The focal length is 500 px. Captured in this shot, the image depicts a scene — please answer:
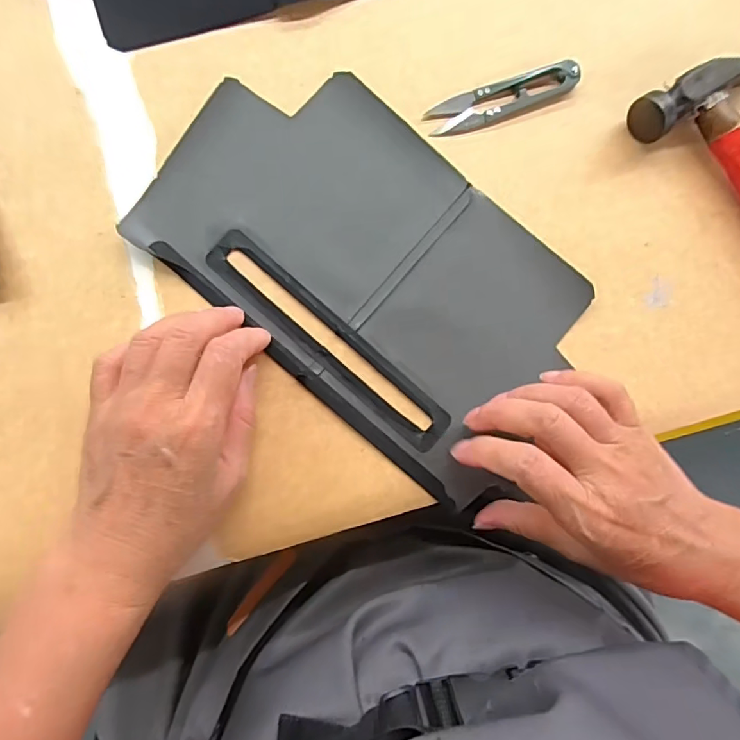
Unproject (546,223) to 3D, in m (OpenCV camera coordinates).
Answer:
(0.112, -0.093, 0.321)

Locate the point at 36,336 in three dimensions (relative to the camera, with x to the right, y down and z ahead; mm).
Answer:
(-193, -20, 293)

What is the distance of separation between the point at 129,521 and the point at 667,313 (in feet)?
1.098

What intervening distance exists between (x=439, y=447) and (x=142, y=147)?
254mm

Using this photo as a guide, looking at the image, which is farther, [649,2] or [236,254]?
[649,2]

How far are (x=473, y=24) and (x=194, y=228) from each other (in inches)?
8.78

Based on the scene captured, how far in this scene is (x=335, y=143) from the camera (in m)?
0.313

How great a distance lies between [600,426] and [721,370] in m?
0.124

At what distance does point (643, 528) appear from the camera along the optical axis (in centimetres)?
25.2

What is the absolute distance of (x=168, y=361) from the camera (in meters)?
0.247

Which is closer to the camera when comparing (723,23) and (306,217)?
(306,217)

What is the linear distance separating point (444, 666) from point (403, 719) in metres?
0.033

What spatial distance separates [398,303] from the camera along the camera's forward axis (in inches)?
12.22

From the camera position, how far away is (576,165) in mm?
325

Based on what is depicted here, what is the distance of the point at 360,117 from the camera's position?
12.36 inches

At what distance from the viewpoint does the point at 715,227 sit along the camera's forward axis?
0.334 meters

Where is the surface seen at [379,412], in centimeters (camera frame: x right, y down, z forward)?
(0.6, 2.5, 30.4)

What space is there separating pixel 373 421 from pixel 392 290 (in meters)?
0.081

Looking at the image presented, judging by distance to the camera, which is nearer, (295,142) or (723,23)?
(295,142)

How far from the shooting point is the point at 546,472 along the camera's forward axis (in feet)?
0.819

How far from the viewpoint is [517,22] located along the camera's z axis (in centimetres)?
33.0
